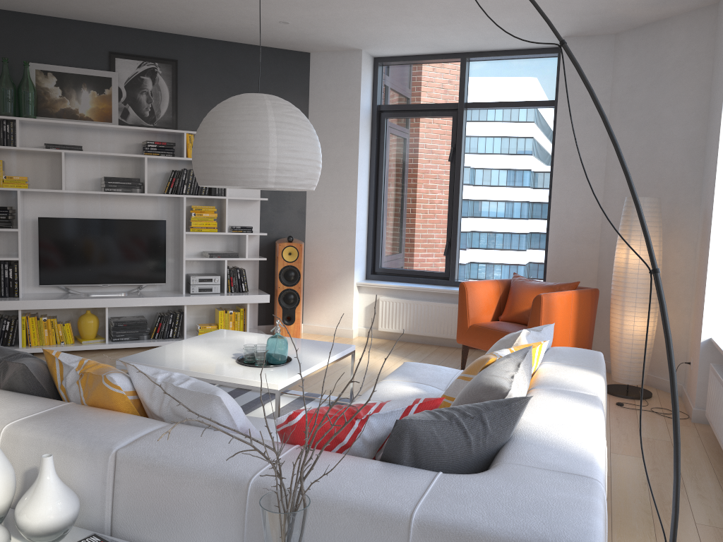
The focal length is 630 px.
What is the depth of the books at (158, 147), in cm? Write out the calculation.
Edges: (142, 145), (174, 148)
Physical size ≈ 30.4 cm
Size in pixels = √((174 - 142)² + (148 - 145)²) = 32 px
Depth = focal length × physical size / size in pixels = 630 × 30.4 / 32 = 598.5 cm
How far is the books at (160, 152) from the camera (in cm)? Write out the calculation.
Edges: (142, 152), (174, 153)
Physical size ≈ 30.4 cm
Size in pixels = √((174 - 142)² + (153 - 152)²) = 32 px
Depth = focal length × physical size / size in pixels = 630 × 30.4 / 32 = 598.5 cm
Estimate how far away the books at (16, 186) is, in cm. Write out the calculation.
Edges: (1, 185), (28, 185)
Physical size ≈ 23.8 cm
Size in pixels = 28 - 1 = 27 px
Depth = focal length × physical size / size in pixels = 630 × 23.8 / 27 = 555.3 cm
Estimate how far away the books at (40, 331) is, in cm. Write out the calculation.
Edges: (39, 316), (42, 345)
Physical size ≈ 25.7 cm
Size in pixels = √((42 - 39)² + (345 - 316)²) = 29 px
Depth = focal length × physical size / size in pixels = 630 × 25.7 / 29 = 558.3 cm
